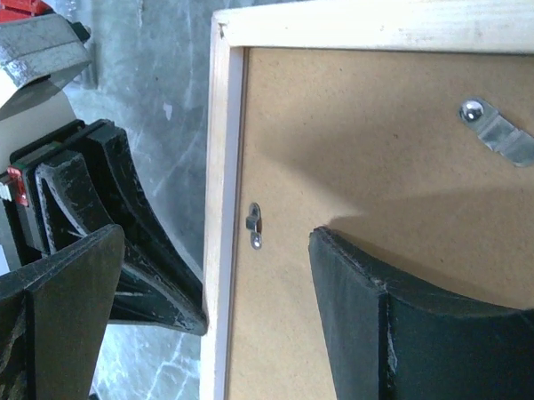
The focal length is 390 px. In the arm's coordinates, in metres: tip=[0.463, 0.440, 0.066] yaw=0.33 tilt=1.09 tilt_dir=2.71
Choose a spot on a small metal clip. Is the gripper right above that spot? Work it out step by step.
Small metal clip: at (508, 141)
Going straight down, the gripper lands at: (281, 218)
Error right in the picture ≈ 0.081 m
Error up in the picture ≈ 0.040 m
Picture right, in the arm's axes = (cos(yaw), sin(yaw)) = (cos(0.33), sin(0.33)) = (0.946, 0.324)
Picture up, in the arm's axes = (-sin(yaw), cos(yaw)) = (-0.324, 0.946)
Move = error right · picture right + error up · picture up = 0.081 · (0.946, 0.324) + 0.040 · (-0.324, 0.946) = (0.064, 0.064) m
Goal = tip + move = (0.463, 0.440) + (0.064, 0.064) = (0.527, 0.504) m
Length of the move = √(0.064² + 0.064²) = 0.091 m
Lined up (within 0.02 m)? 0.091 ≥ 0.02, so no
